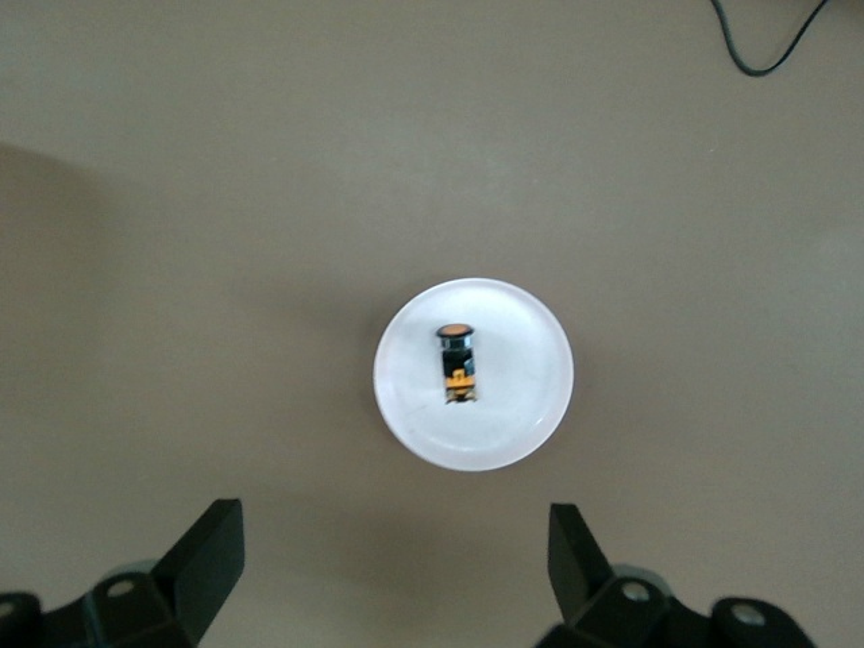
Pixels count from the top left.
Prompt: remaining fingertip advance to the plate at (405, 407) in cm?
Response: 33.6

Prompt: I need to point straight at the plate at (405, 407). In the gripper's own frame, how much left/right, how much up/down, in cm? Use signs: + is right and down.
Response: -1.5, 5.7

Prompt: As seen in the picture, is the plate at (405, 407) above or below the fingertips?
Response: above

